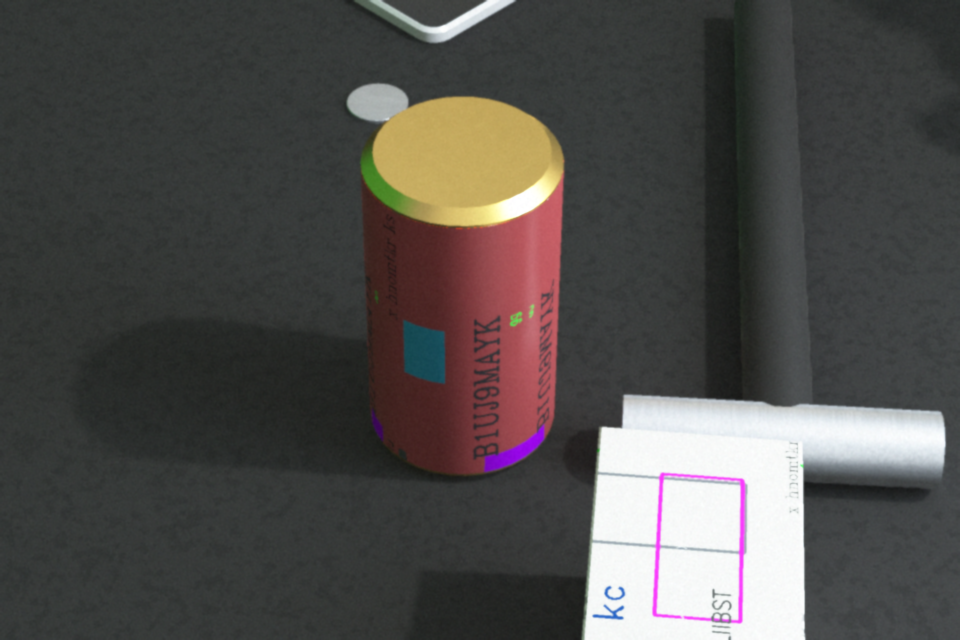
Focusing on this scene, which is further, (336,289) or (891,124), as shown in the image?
(891,124)

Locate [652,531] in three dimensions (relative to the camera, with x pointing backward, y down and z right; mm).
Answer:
(-659, 63, 52)

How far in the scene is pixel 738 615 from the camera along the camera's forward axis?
0.635m

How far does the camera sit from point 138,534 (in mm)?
754

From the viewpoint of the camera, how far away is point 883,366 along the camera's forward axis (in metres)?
0.817

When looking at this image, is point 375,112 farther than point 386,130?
Yes

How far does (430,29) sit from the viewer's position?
96.0cm

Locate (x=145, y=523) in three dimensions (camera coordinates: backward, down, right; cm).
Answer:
(-75.7, 7.0, -11.5)

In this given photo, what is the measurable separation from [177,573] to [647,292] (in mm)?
219

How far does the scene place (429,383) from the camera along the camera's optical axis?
0.741 meters

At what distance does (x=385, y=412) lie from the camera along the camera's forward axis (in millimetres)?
767

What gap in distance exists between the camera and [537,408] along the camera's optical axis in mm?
765

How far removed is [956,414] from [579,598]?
0.164 meters

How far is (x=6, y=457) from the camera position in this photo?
30.72 inches

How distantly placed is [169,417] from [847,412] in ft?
0.792

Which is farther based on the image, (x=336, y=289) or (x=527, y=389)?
(x=336, y=289)

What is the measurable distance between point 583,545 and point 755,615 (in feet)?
0.408
